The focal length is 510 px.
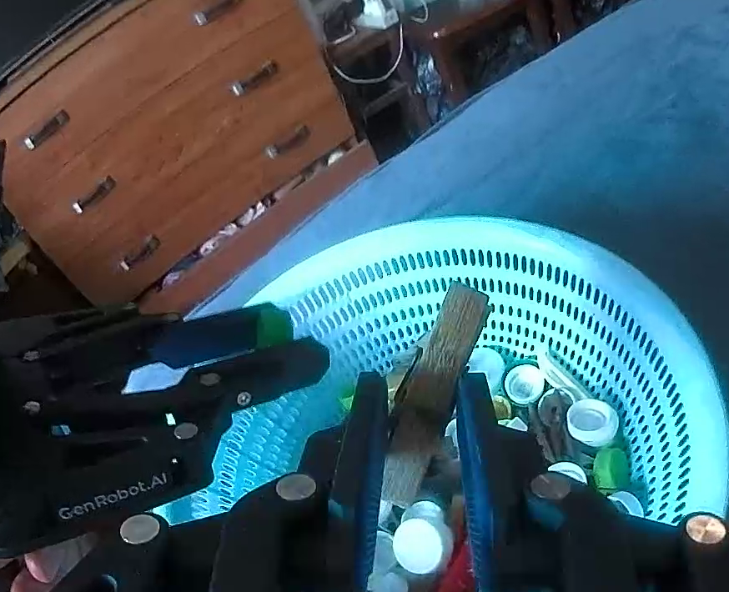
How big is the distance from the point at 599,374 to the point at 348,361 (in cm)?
20.6

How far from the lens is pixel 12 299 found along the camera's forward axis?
104.5 centimetres

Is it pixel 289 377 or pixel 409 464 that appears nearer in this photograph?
pixel 409 464

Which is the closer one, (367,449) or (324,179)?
(367,449)

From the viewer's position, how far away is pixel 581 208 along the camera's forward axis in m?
0.495

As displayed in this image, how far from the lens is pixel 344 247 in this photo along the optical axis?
1.332 ft

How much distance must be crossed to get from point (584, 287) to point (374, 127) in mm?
1245

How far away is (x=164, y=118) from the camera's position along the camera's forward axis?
1.028 m

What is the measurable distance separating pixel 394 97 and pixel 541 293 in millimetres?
1156

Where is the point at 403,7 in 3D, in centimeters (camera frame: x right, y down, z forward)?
(9.1, -78.3, 123.7)

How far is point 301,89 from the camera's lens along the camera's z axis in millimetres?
1159

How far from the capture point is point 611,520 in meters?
0.067

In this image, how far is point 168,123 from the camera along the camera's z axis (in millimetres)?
1039

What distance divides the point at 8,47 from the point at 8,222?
40.6 centimetres

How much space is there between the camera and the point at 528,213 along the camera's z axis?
1.694ft

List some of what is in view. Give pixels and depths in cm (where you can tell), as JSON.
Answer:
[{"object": "wooden dresser", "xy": [170, 107], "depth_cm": 102.0}, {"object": "basket", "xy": [630, 299], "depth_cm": 29.9}, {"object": "wooden clothespin", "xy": [439, 368]}]

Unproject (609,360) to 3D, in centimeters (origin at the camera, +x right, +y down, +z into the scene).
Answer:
(17.1, 4.8, 33.2)

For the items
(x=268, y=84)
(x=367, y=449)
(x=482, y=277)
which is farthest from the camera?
(x=268, y=84)
